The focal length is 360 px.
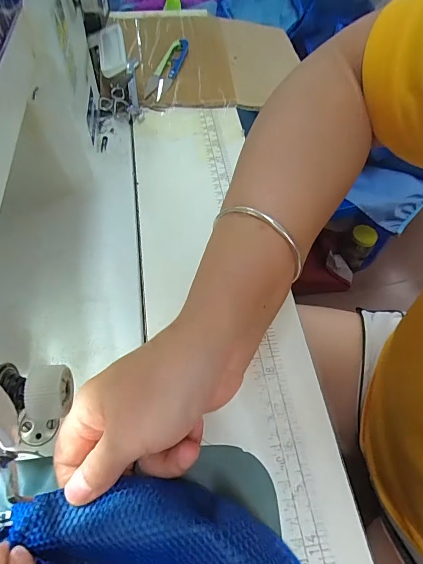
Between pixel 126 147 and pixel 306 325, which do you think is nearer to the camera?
pixel 126 147

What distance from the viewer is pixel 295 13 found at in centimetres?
63.7

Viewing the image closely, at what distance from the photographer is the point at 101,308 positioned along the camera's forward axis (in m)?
0.287

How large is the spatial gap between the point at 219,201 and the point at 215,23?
0.335 meters

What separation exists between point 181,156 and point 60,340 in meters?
0.220

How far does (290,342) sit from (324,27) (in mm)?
718

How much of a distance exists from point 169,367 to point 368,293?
114.3cm

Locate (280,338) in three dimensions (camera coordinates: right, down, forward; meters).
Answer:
(0.053, 0.043, 0.279)

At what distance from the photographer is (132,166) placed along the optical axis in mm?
373

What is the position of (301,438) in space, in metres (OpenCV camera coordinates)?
(0.061, 0.105, 0.246)

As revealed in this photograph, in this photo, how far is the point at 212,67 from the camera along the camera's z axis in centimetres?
45.1

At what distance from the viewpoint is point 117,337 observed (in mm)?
275

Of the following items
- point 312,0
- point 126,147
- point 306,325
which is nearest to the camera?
point 126,147

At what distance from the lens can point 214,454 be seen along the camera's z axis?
236 mm

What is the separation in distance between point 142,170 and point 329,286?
0.901 meters

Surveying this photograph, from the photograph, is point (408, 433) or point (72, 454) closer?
point (72, 454)

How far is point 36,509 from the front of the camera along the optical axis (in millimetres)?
203

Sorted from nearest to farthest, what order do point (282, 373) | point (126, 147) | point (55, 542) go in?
point (55, 542), point (282, 373), point (126, 147)

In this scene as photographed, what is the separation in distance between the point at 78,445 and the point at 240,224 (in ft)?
0.504

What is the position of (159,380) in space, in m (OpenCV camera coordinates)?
(-0.025, 0.047, 0.176)

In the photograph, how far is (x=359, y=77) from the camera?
224mm

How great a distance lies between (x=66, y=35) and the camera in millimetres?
286

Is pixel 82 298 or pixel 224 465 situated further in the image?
pixel 82 298
